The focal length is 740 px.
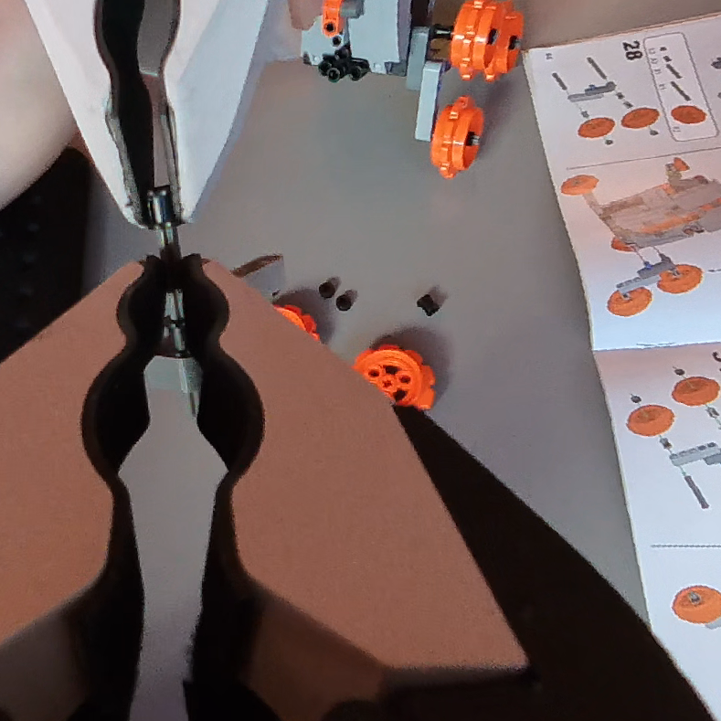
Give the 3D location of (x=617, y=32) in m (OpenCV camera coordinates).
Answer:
(0.128, -0.177, 0.430)

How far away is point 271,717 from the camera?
30.2 centimetres

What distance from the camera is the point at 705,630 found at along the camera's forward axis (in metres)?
0.31

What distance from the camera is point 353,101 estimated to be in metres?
0.43

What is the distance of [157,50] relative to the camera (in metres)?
0.17

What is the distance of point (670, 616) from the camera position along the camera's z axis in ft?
1.01

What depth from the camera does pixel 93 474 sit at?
3.14 inches

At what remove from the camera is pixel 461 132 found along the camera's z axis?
0.37 m

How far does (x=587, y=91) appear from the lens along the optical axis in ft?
1.36

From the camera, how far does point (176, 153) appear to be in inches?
5.31
